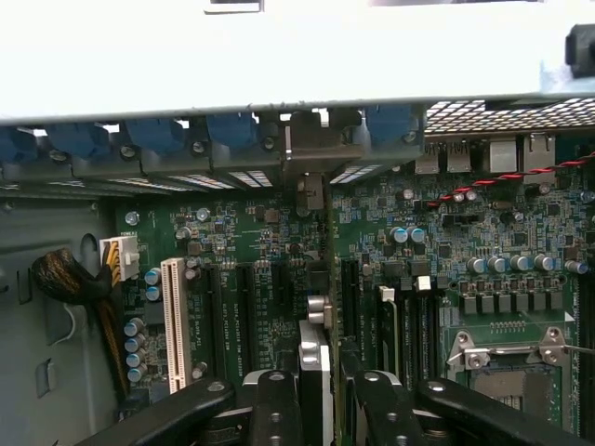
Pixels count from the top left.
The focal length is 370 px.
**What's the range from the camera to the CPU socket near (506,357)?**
22.1 cm from the camera.

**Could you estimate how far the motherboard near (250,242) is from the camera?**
That's 21.8 cm.

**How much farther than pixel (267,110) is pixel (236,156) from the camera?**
About 4.0 cm.

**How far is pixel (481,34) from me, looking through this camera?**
It's 6.5 cm away.

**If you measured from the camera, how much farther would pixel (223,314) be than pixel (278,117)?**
Roughly 11.5 cm farther from the camera.

